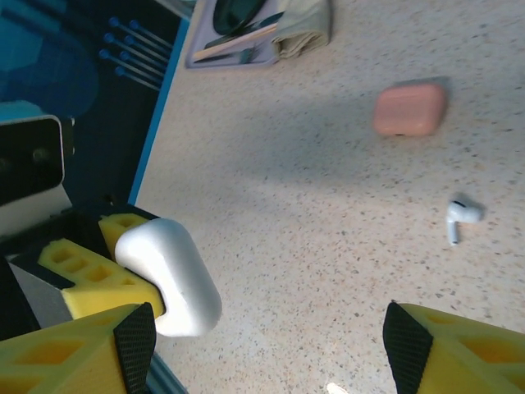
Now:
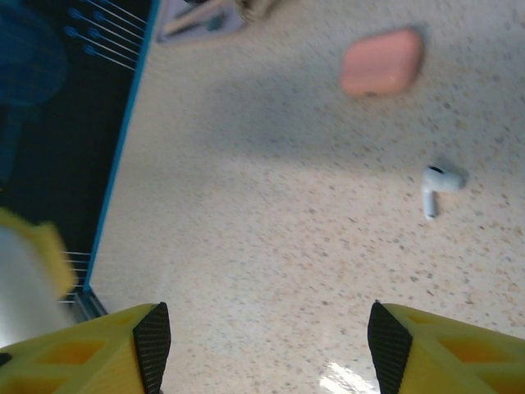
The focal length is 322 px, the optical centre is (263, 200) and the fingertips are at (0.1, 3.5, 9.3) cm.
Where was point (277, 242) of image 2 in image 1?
[310, 259]
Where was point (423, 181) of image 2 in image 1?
[447, 213]
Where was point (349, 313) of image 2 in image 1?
[379, 324]
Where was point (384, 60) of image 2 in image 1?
[413, 108]
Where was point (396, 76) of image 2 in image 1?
[424, 122]
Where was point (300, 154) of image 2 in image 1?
[332, 182]
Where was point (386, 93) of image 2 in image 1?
[414, 134]
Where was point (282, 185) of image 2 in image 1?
[315, 209]
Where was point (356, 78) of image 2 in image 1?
[388, 120]
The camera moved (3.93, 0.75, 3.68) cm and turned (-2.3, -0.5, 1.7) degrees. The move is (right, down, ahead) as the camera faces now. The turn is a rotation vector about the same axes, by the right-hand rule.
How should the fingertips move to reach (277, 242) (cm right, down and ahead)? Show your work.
Same point in image 1: (310, 259)
Lens distortion: small
With the camera's turn undone = (310, 259) rotated by (2.3, 0.5, -1.7) degrees = (314, 244)
Parallax in x = 314 - 277 = 37 px
Pixels from centre = 314 - 263 = 51 px
Depth = (focal length × move right - pixels from centre × move ahead) / parallax = (322 × 3.93 - 51 × 3.68) / 37 = (1265.46 - 187.68) / 37 = 1077.78 / 37 = 29.1 cm
Right of the camera = (x - centre x) × depth / focal length = (277 - 263) × 29.1 / 322 = 1.3 cm
Down from the camera = (y - centre y) × depth / focal length = (242 - 200) × 29.1 / 322 = 3.8 cm
From the fingertips = (right, down, depth) - fingertips = (1.3, 3.8, 29.1) - (0.1, 3.5, 9.3) = (1.2, 0.3, 19.8) cm
Between the fingers? no
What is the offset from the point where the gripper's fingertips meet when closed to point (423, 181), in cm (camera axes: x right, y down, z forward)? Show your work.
Same point in image 1: (447, 213)
Lens distortion: small
With the camera's turn undone = (447, 213) rotated by (2.3, 0.5, -1.7) degrees = (451, 195)
Parallax in x = 451 - 423 = 28 px
Pixels from centre = 451 - 263 = 188 px
Depth = (focal length × move right - pixels from centre × move ahead) / parallax = (322 × 3.93 - 188 × 3.68) / 28 = (1265.46 - 691.84) / 28 = 573.62 / 28 = 20.5 cm
Right of the camera = (x - centre x) × depth / focal length = (423 - 263) × 20.5 / 322 = 10.2 cm
Down from the camera = (y - centre y) × depth / focal length = (181 - 200) × 20.5 / 322 = -1.2 cm
From the fingertips = (right, down, depth) - fingertips = (10.2, -1.2, 20.5) - (0.1, 3.5, 9.3) = (10.1, -4.7, 11.2) cm
Between the fingers? no
